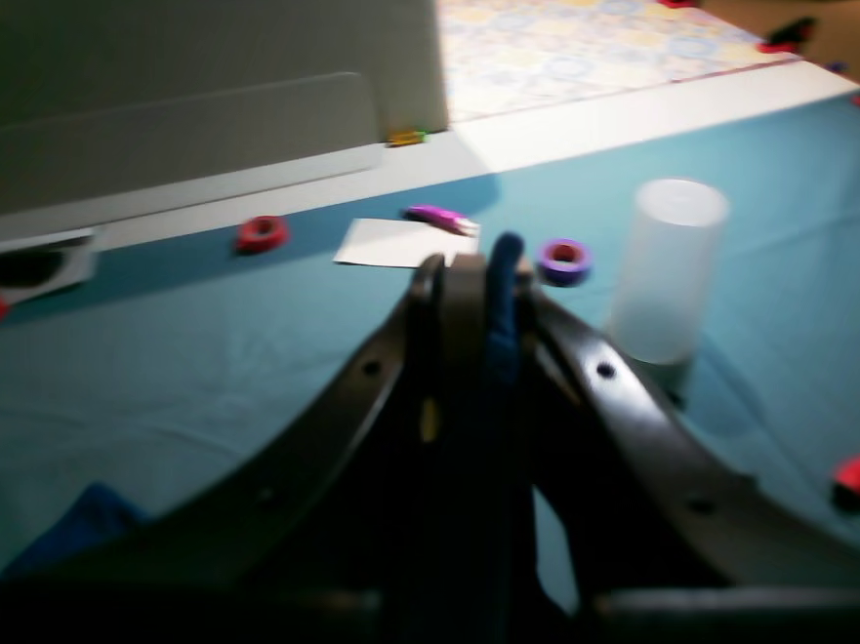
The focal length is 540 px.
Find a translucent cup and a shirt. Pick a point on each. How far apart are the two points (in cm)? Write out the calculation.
Translucent cup: pixel (667, 270), depth ≈ 39.0 cm
Shirt: pixel (500, 343), depth ≈ 9.5 cm
Difference across the image ≈ 13.2 cm
Depth difference = 39.0 - 9.5 = 29.5 cm
Distance = √(difference across the image² + depth difference²) = √(13.2² + 29.5²) = 32.3 cm
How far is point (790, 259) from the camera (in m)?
0.529
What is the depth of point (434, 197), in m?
0.615
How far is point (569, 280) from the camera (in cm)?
50.7
